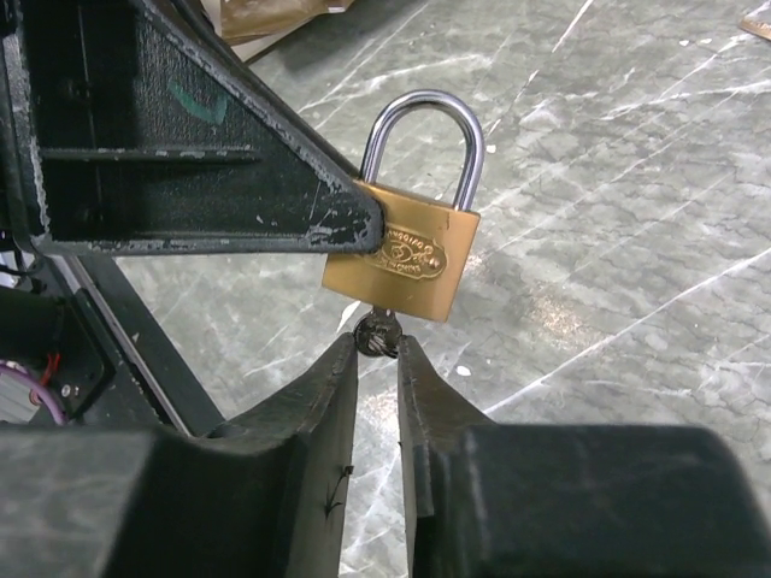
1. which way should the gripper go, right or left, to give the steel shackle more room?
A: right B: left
B
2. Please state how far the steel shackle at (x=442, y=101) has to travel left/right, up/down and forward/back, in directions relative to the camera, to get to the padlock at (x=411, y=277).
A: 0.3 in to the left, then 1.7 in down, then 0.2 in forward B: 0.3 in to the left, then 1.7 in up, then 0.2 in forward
A
